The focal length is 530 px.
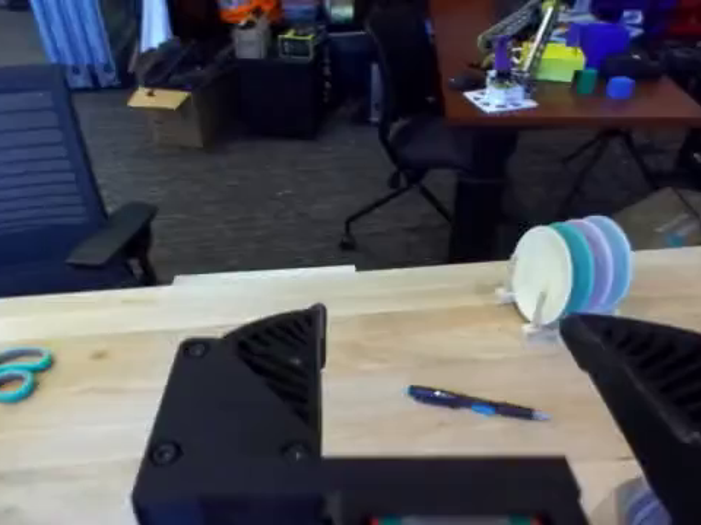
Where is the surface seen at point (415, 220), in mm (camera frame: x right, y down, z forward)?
(268, -172, 2220)

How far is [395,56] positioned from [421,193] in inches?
23.52

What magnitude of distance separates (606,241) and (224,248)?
5.603 feet

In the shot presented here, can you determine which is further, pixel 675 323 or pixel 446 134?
pixel 446 134

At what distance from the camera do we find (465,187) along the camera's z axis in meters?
1.71

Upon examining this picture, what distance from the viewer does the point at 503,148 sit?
1.59 meters

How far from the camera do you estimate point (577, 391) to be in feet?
1.80

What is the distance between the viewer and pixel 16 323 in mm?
620

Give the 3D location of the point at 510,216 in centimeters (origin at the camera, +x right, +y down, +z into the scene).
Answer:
(65.3, -18.8, 221.1)

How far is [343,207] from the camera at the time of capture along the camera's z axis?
2.30 meters

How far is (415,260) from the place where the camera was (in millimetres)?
2037

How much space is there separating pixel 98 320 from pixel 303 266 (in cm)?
141.3

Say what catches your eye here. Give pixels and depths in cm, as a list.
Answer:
- dark pen (478,406): 53.0 cm

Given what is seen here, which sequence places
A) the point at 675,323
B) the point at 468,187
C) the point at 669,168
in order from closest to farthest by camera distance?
the point at 675,323 < the point at 468,187 < the point at 669,168

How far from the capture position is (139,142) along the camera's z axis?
278.3cm

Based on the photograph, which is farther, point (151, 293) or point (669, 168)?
point (669, 168)

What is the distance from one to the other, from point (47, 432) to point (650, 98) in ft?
4.84

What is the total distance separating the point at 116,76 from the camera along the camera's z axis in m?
3.41
